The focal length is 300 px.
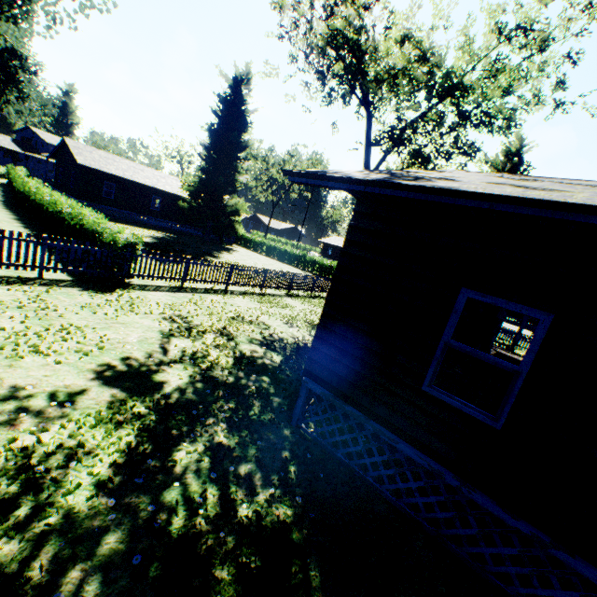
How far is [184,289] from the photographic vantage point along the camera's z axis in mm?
13289

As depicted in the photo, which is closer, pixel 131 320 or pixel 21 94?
pixel 131 320

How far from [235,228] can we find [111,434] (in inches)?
1429

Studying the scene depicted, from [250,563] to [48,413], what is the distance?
370 cm

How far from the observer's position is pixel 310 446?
5.52 metres

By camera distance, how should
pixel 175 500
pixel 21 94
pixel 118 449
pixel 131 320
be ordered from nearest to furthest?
pixel 175 500, pixel 118 449, pixel 131 320, pixel 21 94

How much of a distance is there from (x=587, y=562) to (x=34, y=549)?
579 cm

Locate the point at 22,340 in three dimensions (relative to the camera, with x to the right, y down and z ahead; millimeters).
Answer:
(-5674, 874, 6145)

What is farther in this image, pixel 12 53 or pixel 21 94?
pixel 21 94

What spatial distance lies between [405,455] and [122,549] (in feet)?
12.6

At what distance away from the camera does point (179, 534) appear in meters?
3.41

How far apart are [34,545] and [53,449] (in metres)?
1.32

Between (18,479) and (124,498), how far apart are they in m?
1.20

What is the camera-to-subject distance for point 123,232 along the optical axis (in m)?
12.5

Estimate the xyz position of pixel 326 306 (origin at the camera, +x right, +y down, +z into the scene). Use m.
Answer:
(0.51, 0.15, 5.56)

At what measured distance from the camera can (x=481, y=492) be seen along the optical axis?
155 inches

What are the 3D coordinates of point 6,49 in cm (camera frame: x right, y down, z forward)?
(-3064, -2613, 3138)

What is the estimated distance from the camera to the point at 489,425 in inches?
154

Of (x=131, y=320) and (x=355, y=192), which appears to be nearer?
(x=355, y=192)

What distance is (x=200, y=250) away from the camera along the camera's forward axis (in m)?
27.2

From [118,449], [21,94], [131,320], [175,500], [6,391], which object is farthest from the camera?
[21,94]

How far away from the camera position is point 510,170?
78.3 ft

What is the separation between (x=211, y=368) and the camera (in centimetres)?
711
